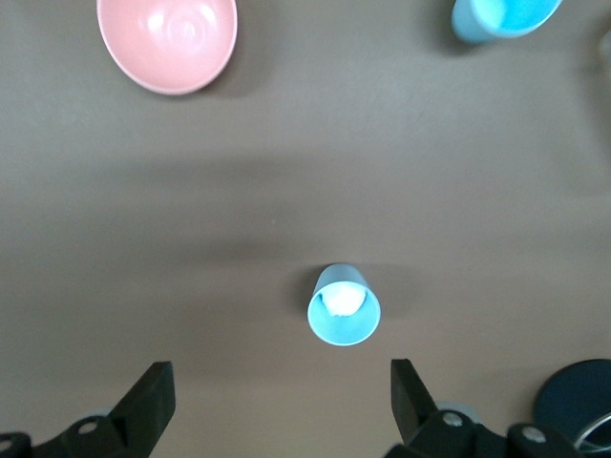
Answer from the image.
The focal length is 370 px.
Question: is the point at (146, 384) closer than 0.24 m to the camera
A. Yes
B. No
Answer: A.

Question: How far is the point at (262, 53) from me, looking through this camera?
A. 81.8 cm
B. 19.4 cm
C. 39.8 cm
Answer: C.

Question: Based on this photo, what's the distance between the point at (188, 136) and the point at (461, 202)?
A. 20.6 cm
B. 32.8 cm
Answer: B.

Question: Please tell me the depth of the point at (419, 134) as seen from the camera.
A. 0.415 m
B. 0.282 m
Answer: A.

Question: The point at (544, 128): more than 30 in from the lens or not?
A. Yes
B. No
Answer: B.

